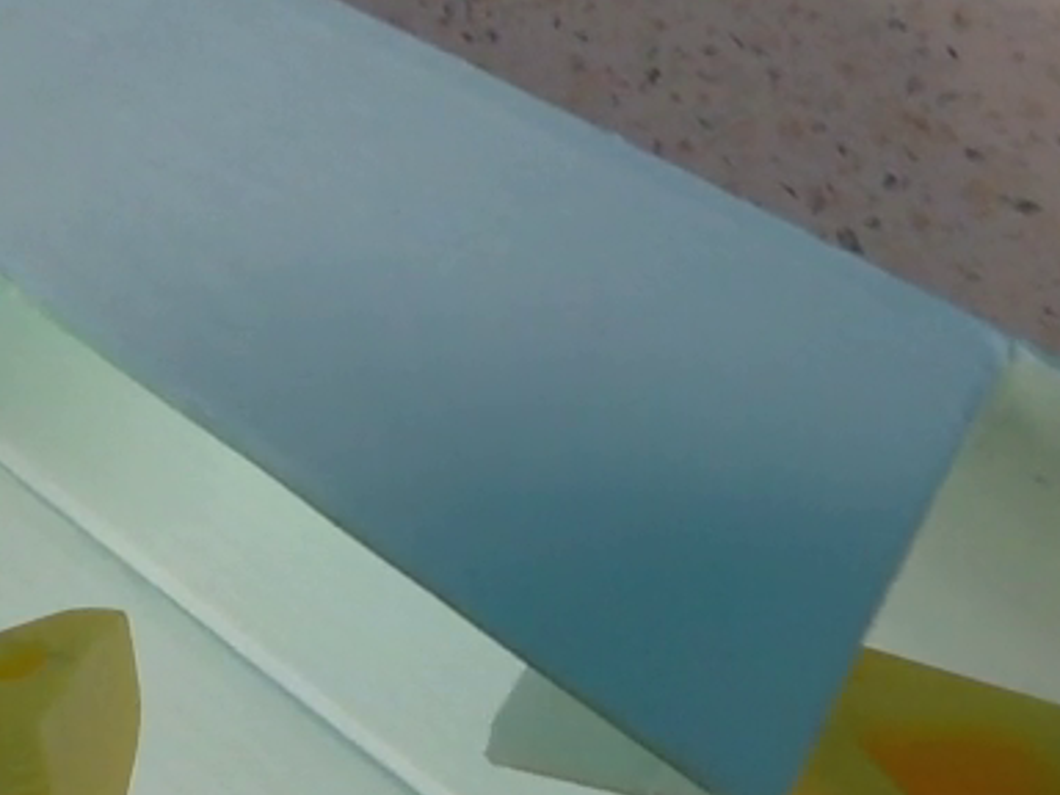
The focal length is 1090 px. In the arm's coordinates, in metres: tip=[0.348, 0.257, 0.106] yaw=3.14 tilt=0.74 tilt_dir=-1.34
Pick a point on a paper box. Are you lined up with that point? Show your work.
Paper box: pixel (467, 443)
Where the gripper would land if lowered straight down: (510, 604)
Offset right in the picture ~ 0.010 m (as if seen from straight overhead; perspective puts the point's pixel left of the landing spot)
Offset up in the picture ~ 0.017 m
Picture right, in the arm's axes = (cos(yaw), sin(yaw)) = (cos(3.14), sin(3.14)) = (-1.000, 0.002)
Picture up, in the arm's axes = (-sin(yaw), cos(yaw)) = (-0.002, -1.000)
Move = offset right * picture right + offset up * picture up = 0.010 * (-1.000, 0.002) + 0.017 * (-0.002, -1.000) = (-0.010, -0.017) m
New position = tip + move = (0.348, 0.257) + (-0.010, -0.017) = (0.338, 0.240) m
Distance to move = sqrt((-0.010)**2 + (-0.017)**2) = 0.01972 m
Lined up (within 0.02 m)? 0.01972 < 0.02, so yes
